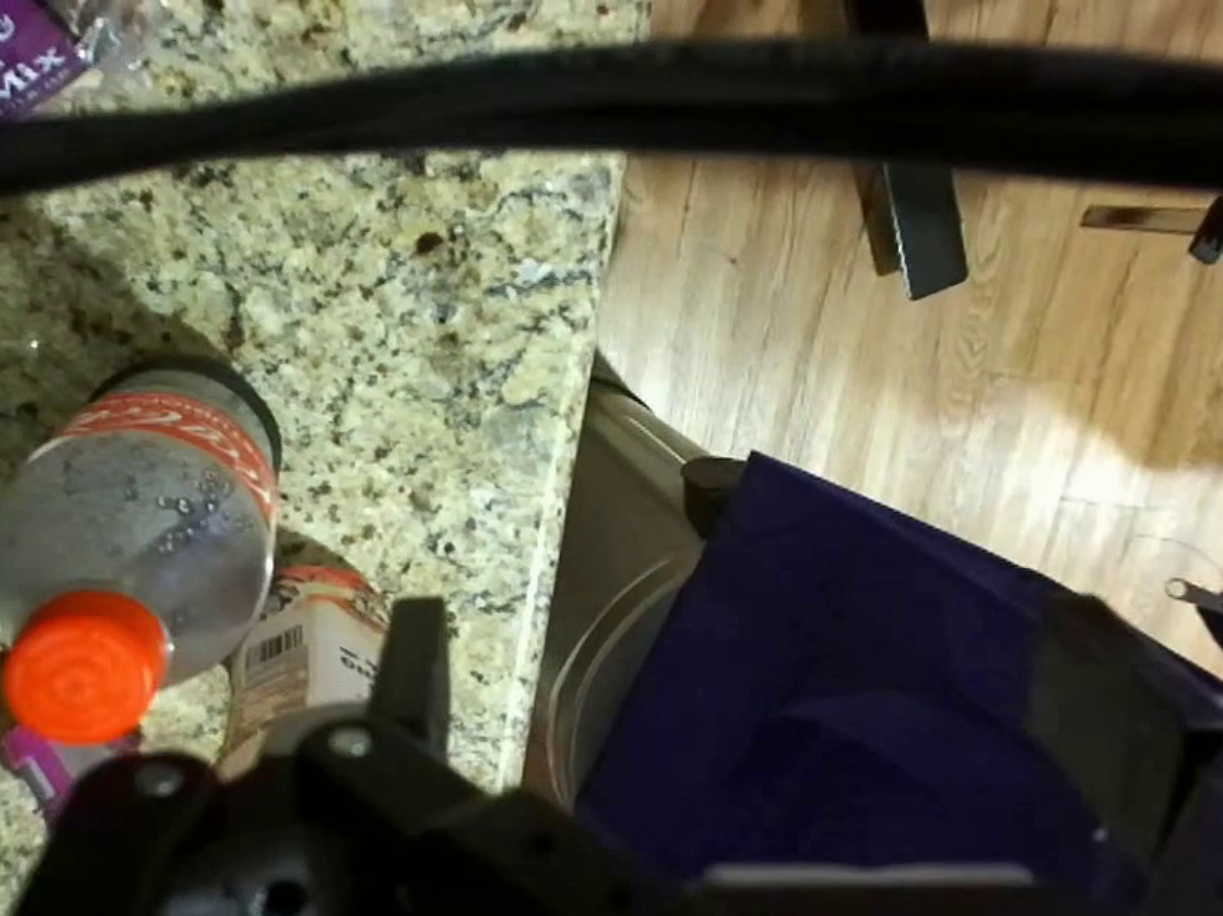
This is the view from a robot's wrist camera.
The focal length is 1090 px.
distance from camera to the lid at pixel column 86, row 660:
22cm.
the lid at pixel column 86, row 660 measured width:
3cm.
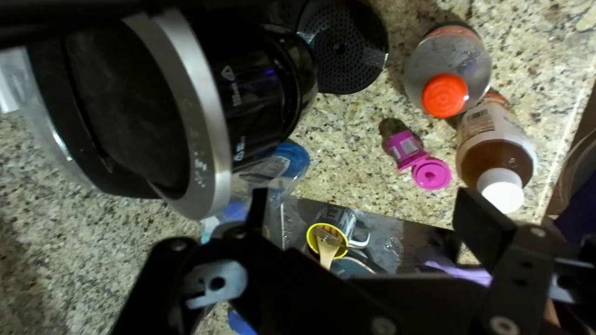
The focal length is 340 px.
distance from camera to the lid at pixel column 445, row 97:
24cm.
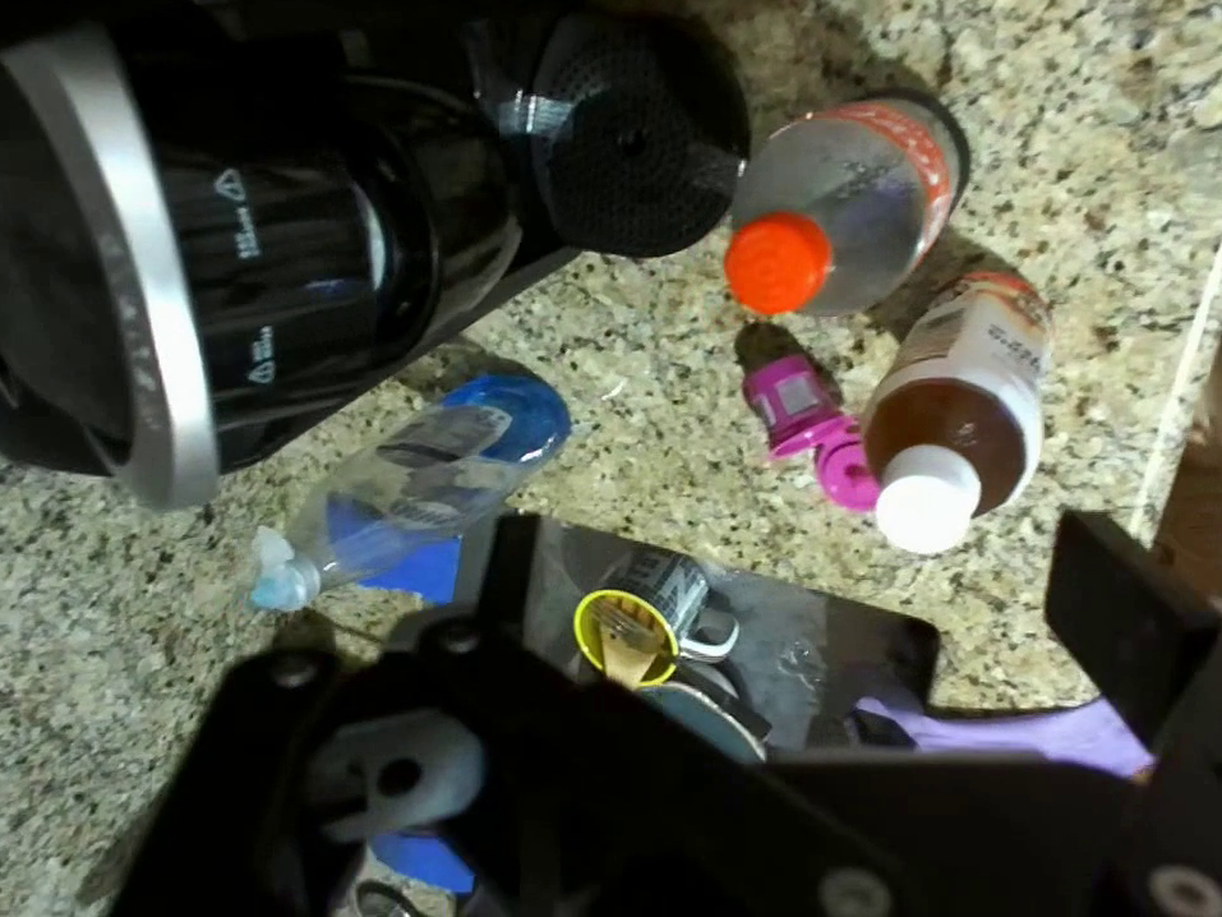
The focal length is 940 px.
distance from camera to the lid at pixel column 778, row 257:
28cm.
